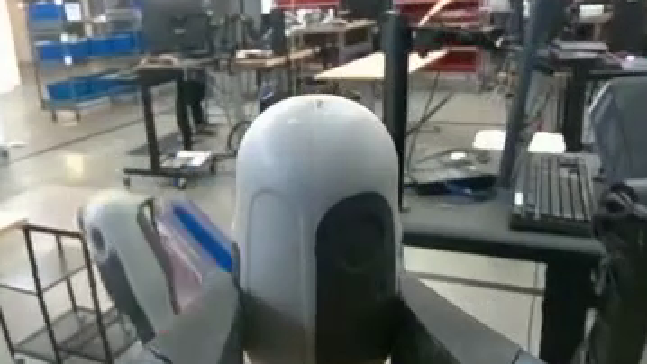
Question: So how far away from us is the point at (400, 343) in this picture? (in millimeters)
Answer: 89

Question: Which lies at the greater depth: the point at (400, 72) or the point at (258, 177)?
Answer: point at (400, 72)

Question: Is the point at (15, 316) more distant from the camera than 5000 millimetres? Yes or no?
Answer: No

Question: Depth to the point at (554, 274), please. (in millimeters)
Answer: 1109

